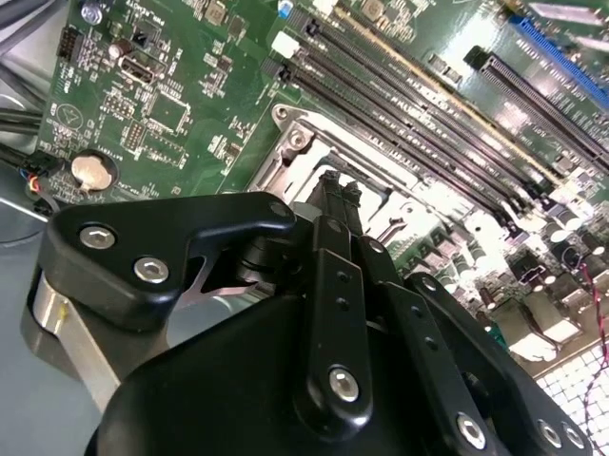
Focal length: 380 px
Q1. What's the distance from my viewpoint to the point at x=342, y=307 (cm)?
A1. 8.3 centimeters.

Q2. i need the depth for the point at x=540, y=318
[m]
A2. 0.222 meters.

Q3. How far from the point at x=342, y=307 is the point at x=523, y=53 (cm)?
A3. 14.6 centimeters.

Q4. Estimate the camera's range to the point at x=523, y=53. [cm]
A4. 15.8 centimeters.

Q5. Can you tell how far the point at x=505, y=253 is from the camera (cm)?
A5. 21.9 centimeters.

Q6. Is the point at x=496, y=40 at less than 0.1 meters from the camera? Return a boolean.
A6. False

